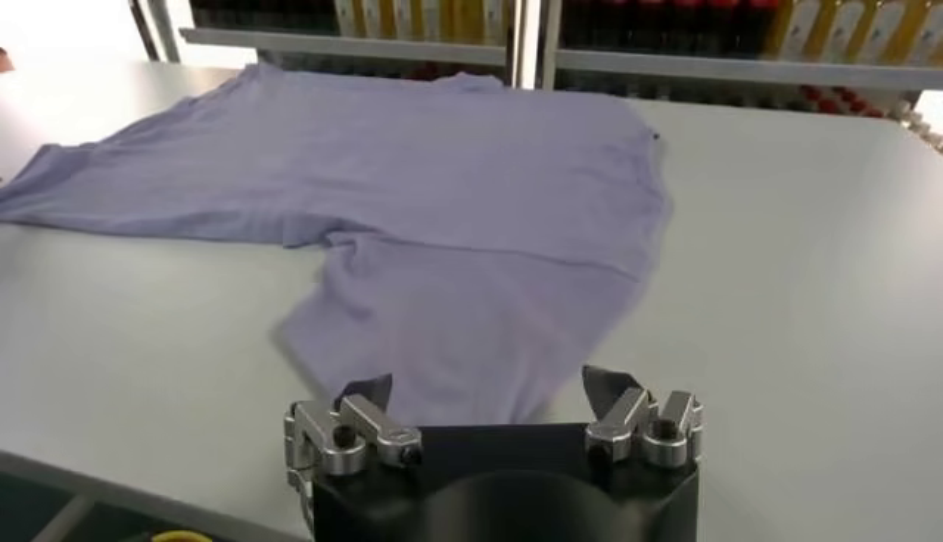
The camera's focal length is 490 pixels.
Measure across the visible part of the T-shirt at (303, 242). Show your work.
True span ≈ 46.3 cm
Opposite edges: (69, 230), (656, 260)
Span in the image = √((656 − 69)² + (260 − 230)²) = 588 px
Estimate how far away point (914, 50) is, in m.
0.94
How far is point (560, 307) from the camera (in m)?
0.32
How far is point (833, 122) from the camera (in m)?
0.56
